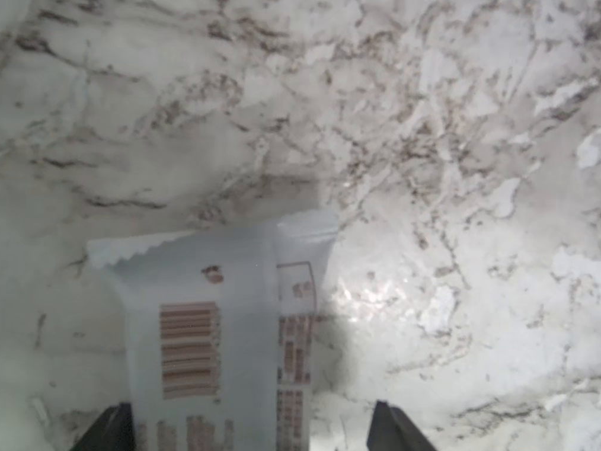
Point to a cookie packet, then give the depth in m.
(205, 381), 0.08 metres
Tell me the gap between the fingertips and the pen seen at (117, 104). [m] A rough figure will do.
I'd need a view that shows the pen, and this one doesn't.
